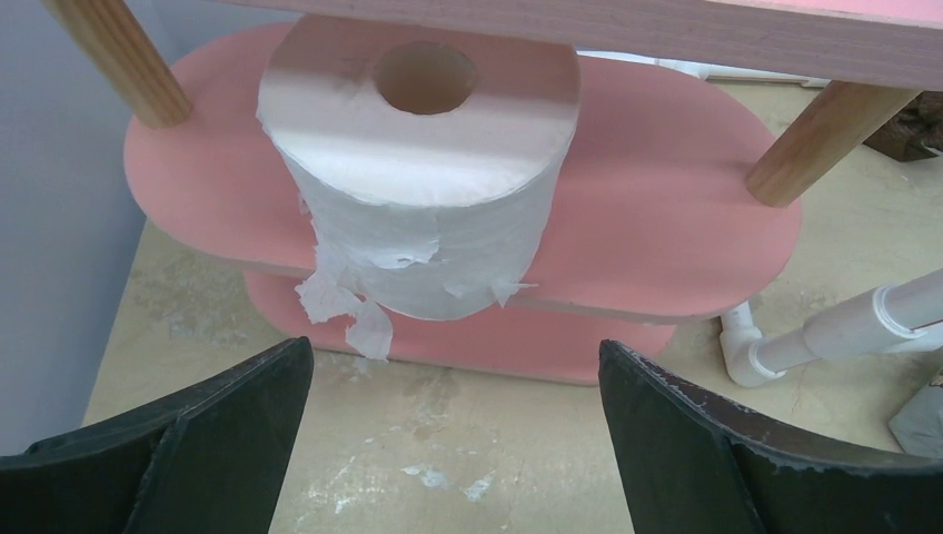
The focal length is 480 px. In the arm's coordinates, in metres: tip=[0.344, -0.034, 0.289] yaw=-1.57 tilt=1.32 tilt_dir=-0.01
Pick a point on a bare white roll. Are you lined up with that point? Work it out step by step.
Bare white roll: pixel (414, 100)
Spot straight below the gripper: (455, 454)
Error right in the image ≈ -0.018 m
Error up in the image ≈ 0.097 m
Image right, in the arm's axes = (cos(yaw), sin(yaw)) = (cos(-1.57), sin(-1.57)) = (0.001, -1.000)
Image up, in the arm's axes = (-sin(yaw), cos(yaw)) = (1.000, 0.001)
Move = error right × image right + error up × image up = -0.018 × (0.001, -1.000) + 0.097 × (1.000, 0.001) = (0.097, 0.018) m
Goal = tip + move = (0.344, -0.034) + (0.097, 0.018) = (0.441, -0.016) m
Distance to move = √(0.097² + 0.018²) = 0.099 m
Lined up (within 0.02 m)? 0.099 ≥ 0.02, so no
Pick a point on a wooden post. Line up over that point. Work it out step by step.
Wooden post: pixel (99, 22)
Spot straight below the gripper: (455, 454)
Error right in the image ≈ -0.167 m
Error up in the image ≈ 0.156 m
Image right, in the arm's axes = (cos(yaw), sin(yaw)) = (cos(-1.57), sin(-1.57)) = (0.001, -1.000)
Image up, in the arm's axes = (-sin(yaw), cos(yaw)) = (1.000, 0.001)
Move = error right × image right + error up × image up = -0.167 × (0.001, -1.000) + 0.156 × (1.000, 0.001) = (0.156, 0.167) m
Goal = tip + move = (0.344, -0.034) + (0.156, 0.167) = (0.500, 0.133) m
Distance to move = √(0.156² + 0.167²) = 0.229 m
Lined up already (within 0.02 m)? 0.229 ≥ 0.02, so no
